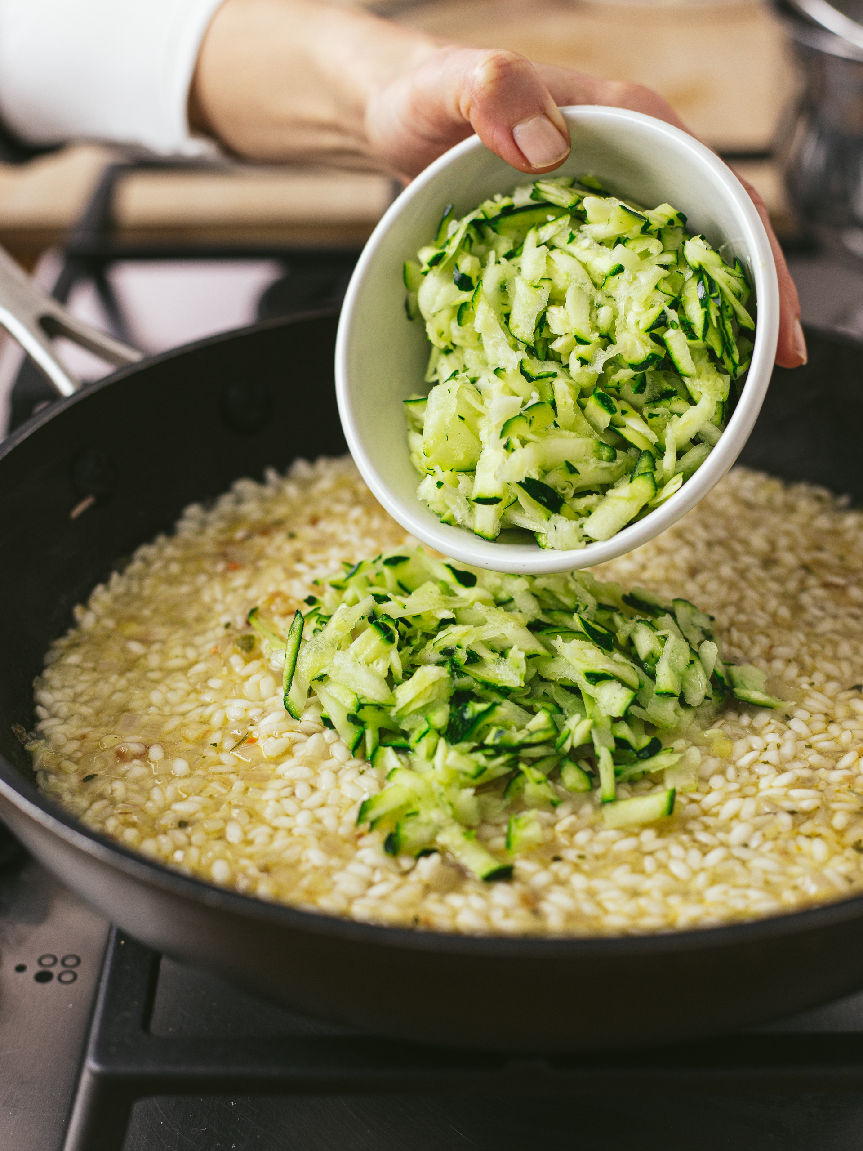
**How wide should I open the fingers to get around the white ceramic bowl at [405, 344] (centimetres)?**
11.5 centimetres

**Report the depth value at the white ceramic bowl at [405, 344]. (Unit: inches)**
15.9 inches

